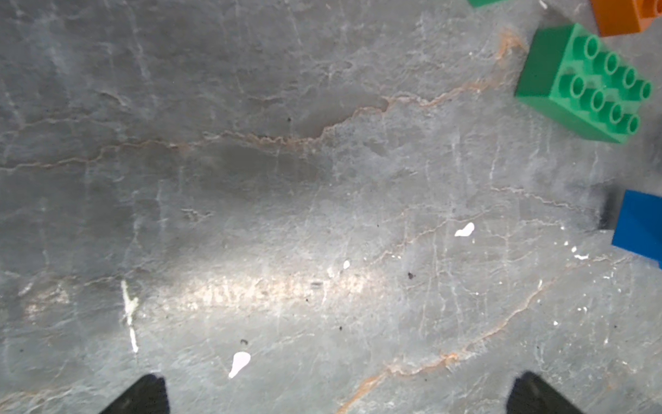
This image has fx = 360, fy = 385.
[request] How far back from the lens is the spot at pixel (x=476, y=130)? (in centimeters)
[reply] Around 16.5 centimeters.
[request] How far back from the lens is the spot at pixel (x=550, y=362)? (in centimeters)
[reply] Around 23.6 centimeters.
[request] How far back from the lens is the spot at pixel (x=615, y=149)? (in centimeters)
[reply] Around 21.0 centimeters.
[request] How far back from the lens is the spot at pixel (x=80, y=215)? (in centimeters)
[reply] Around 11.3 centimeters.
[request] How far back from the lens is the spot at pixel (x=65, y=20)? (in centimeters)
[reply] Around 9.9 centimeters.
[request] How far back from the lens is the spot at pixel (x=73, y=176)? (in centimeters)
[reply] Around 10.9 centimeters.
